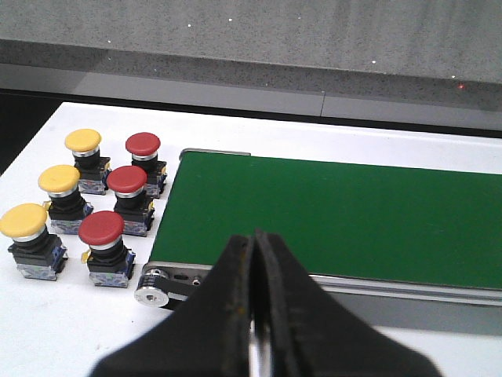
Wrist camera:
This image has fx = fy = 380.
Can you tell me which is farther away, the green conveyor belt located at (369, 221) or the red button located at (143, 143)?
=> red button
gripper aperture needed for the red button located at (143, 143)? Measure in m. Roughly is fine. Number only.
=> 0.04
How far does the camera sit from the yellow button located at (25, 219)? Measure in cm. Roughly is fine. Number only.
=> 34
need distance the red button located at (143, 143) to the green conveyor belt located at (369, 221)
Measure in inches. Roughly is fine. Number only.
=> 10
